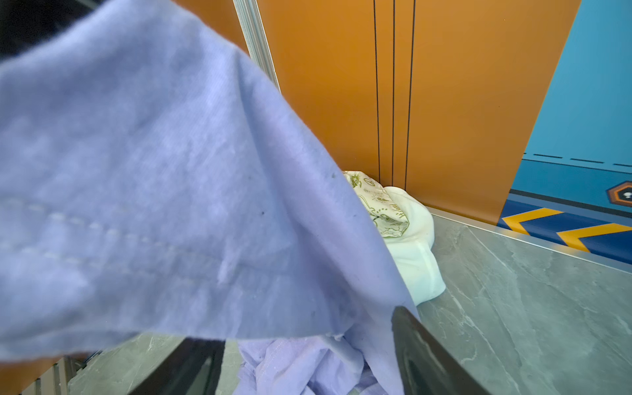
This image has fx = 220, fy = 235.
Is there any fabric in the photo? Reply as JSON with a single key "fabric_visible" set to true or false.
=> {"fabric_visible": true}
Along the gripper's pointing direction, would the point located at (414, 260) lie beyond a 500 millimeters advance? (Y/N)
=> N
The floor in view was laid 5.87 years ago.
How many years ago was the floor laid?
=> The floor was laid 5.87 years ago.
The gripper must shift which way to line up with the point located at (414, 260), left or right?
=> Right
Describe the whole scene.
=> A pale purple cloth is close to the camera and fills much of the left side, with more purple fabric below it between two dark gripper tips. Behind it, a white item and a patterned pale cloth rest on a grey marbled floor. In the background are orange panels and a blue panel with yellow markings.
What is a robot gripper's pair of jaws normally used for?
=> Grasping and holding objects
